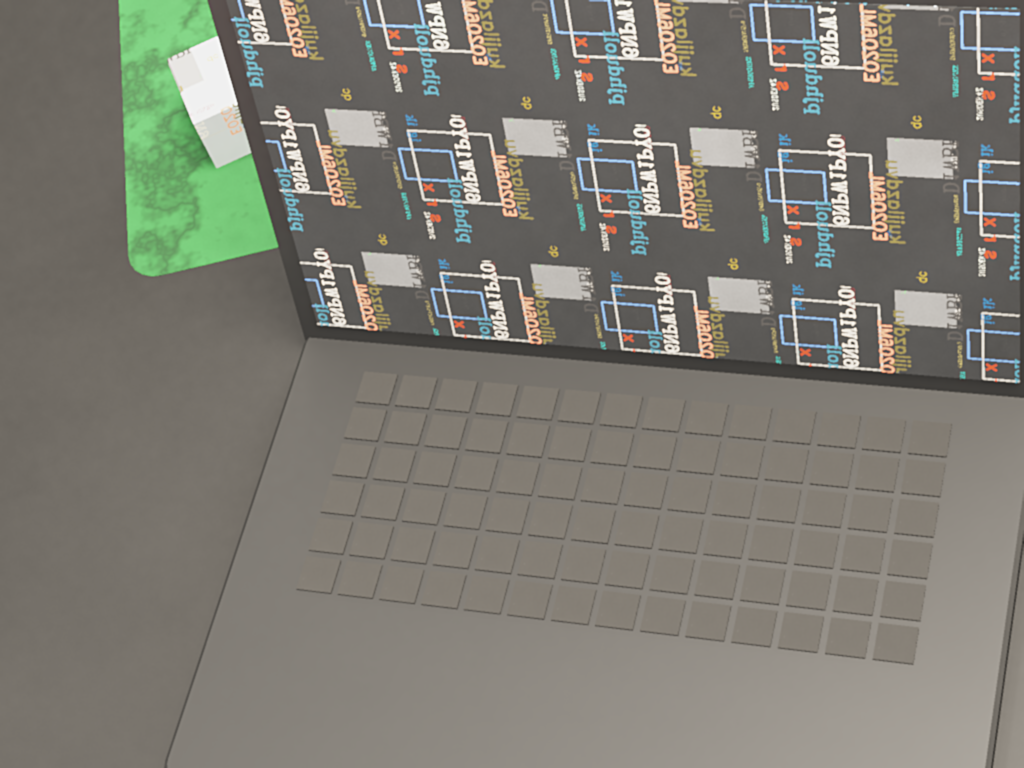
Question: Tell me the distance from the viewpoint to the laptop near (630, 386). [metres] No need to be exact. Format: JSON
Answer: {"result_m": 0.99}

Question: camera to point (173, 374) distance pls
[metres] No need to be exact. Format: JSON
Answer: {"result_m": 1.06}

Question: What's the depth of point (904, 62) in this frame? [metres] No need to be exact. Format: JSON
Answer: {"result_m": 0.84}

Question: What distance is there between point (1014, 572) and point (465, 63)? [metres] No need to be exact. Format: JSON
Answer: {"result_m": 0.30}

Question: Estimate the distance between the camera and point (465, 63). [metres] No need to be exact. Format: JSON
Answer: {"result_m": 0.90}

Question: Could you estimate how far point (1014, 572) is from the camera? [metres] No need to be exact. Format: JSON
Answer: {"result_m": 0.90}

